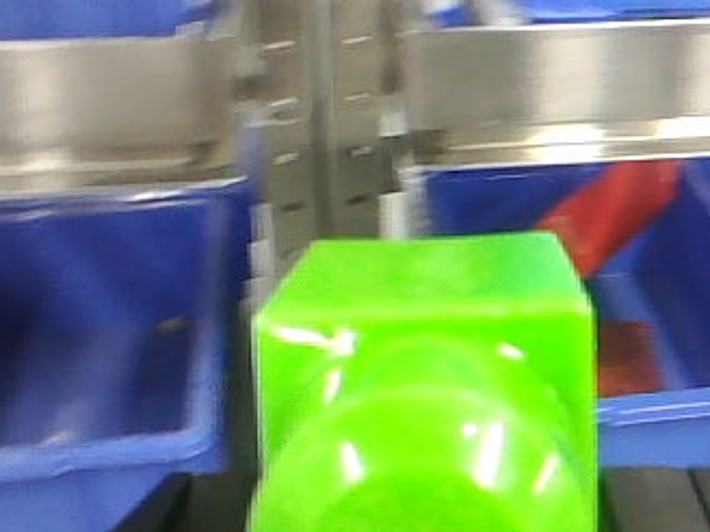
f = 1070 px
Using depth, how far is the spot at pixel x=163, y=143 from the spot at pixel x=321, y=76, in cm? 12.2 centimetres.
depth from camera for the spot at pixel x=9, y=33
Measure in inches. 28.1 inches.
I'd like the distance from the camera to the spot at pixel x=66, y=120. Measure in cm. 69.0 centimetres.
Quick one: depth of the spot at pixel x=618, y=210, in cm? 130.7 centimetres.
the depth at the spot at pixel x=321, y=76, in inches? 29.7 inches.
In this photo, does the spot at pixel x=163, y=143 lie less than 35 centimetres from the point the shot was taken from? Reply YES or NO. NO.
